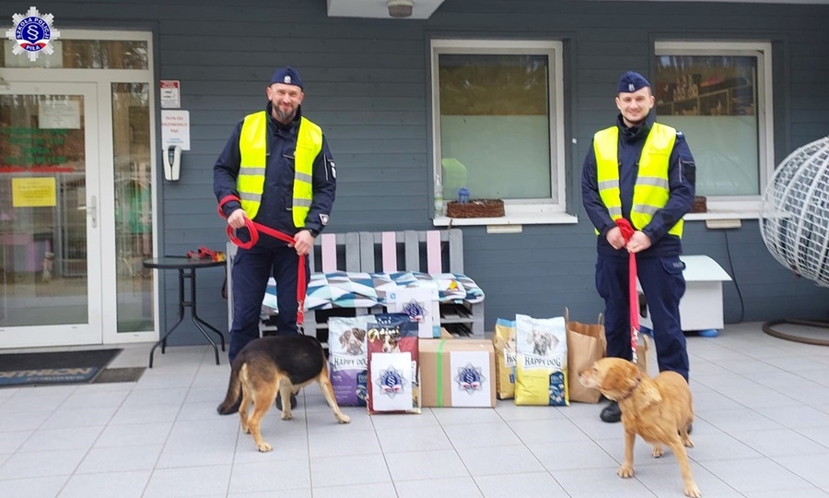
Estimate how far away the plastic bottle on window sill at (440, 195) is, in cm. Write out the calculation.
Edge pixels: (436, 174), (440, 216)
True span ≈ 33.0 cm
Span in the image = √((440 - 436)² + (216 - 174)²) = 42 px
Focal length ≈ 790 px
Depth = focal length · true span / span in the image = 790 · 33.0 / 42 = 620.7 cm
